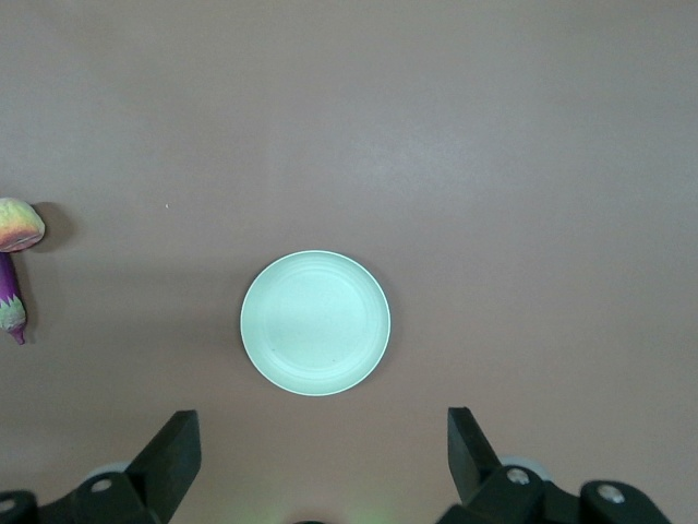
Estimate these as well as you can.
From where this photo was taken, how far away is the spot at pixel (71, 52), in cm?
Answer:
59 cm
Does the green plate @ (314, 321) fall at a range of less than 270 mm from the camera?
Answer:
No
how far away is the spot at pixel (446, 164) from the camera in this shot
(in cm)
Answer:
62 cm
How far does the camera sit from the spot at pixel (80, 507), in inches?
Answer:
4 in
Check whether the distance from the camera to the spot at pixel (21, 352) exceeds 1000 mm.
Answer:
No
